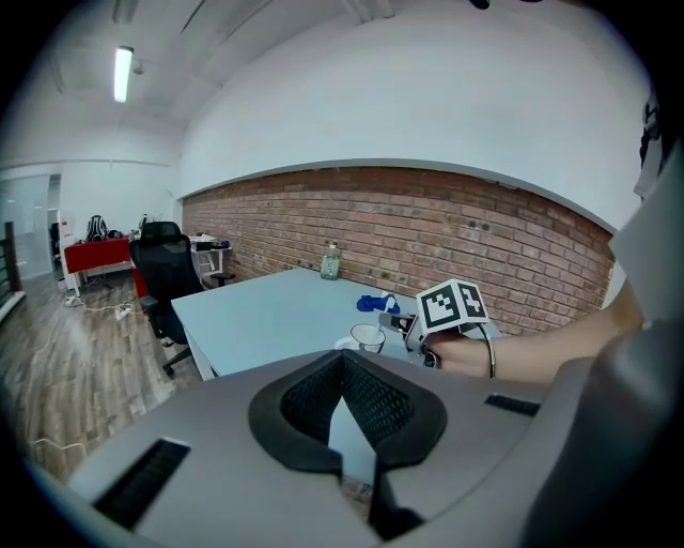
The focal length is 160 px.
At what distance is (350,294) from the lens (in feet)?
2.617

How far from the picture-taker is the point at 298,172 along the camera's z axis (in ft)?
3.411

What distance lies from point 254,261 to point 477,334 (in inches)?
66.84

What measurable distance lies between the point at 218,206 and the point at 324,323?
2.095 meters

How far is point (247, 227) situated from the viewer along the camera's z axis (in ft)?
4.589

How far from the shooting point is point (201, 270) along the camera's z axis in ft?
4.855

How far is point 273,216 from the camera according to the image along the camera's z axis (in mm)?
1215

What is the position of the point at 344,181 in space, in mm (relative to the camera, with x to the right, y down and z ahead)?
(11, -563, 912)

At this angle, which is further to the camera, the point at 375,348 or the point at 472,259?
the point at 472,259

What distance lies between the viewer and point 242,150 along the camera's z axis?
3.518 ft

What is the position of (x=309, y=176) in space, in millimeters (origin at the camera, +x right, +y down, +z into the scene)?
(-232, -674, 1009)

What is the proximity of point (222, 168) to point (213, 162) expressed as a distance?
0.335 metres

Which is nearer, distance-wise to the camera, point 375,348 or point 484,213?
point 375,348

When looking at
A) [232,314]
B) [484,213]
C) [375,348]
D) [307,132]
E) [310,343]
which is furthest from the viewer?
[307,132]

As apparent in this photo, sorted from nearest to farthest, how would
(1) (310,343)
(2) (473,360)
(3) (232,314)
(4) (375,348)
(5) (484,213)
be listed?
1. (2) (473,360)
2. (4) (375,348)
3. (1) (310,343)
4. (3) (232,314)
5. (5) (484,213)

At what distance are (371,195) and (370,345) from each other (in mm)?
815

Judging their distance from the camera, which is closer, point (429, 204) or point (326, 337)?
point (326, 337)

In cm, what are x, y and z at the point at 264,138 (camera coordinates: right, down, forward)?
(-59.6, -102.5, 94.5)

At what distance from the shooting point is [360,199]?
0.893 m

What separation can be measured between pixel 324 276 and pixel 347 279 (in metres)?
0.159

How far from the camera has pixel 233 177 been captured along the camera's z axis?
1.166 m

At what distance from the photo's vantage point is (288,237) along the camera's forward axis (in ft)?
3.873

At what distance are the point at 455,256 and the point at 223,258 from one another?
2261mm
